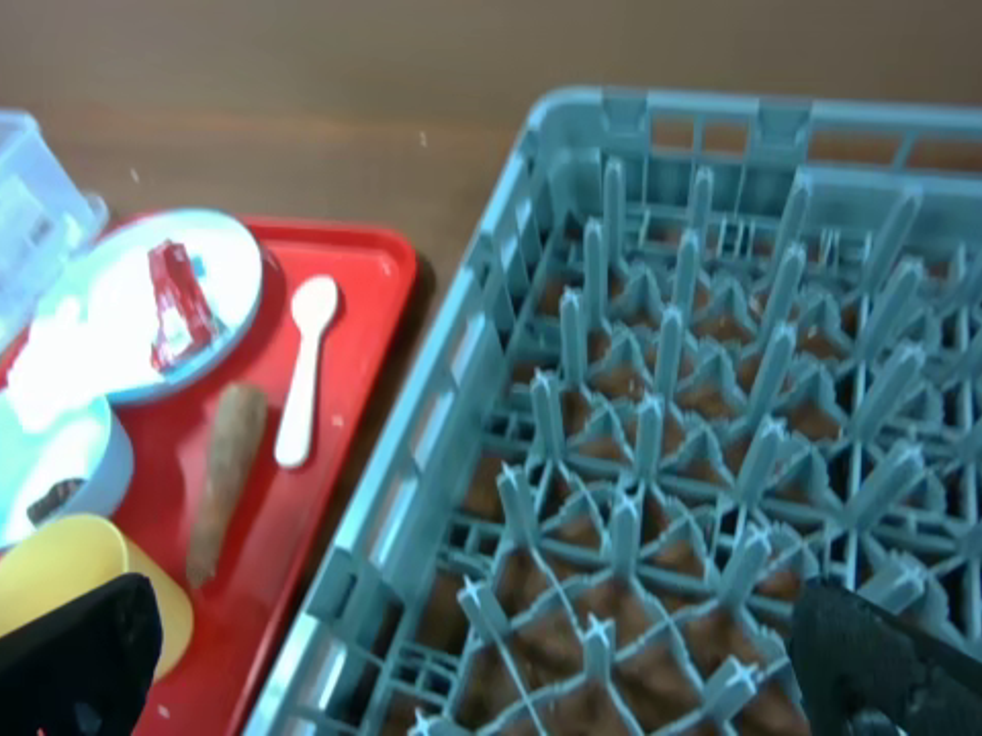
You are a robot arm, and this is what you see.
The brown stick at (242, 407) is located 14.0 in from the end effector's fingertips.
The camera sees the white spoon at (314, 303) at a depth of 19.3 in.
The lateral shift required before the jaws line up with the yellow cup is 7.9 in left.
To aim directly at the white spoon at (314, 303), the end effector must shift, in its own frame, down.
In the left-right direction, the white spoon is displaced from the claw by 4.8 in left.
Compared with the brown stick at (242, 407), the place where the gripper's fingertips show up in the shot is lower.
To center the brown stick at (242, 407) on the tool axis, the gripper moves 5.8 in left and 5.0 in down.
